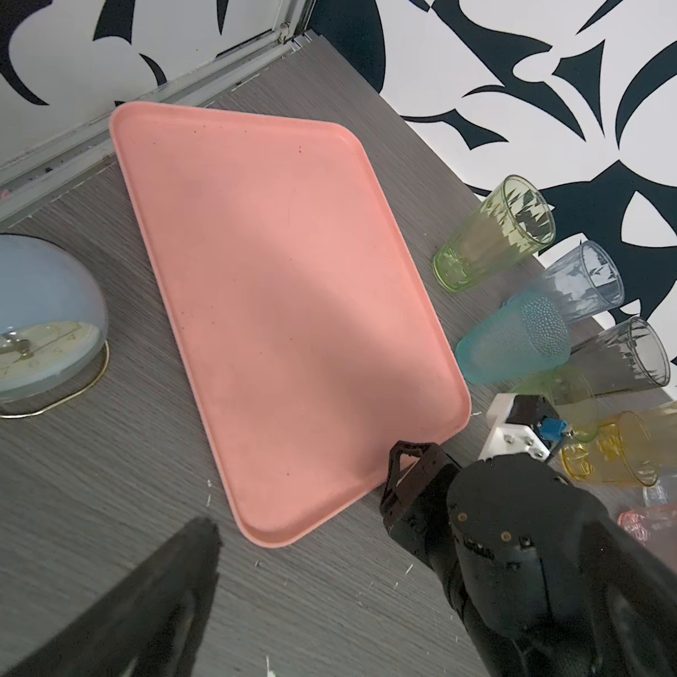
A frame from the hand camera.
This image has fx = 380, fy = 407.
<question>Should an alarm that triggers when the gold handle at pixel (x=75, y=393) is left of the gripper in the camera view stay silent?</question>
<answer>no</answer>
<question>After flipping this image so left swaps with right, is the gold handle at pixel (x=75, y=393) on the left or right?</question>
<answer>right</answer>
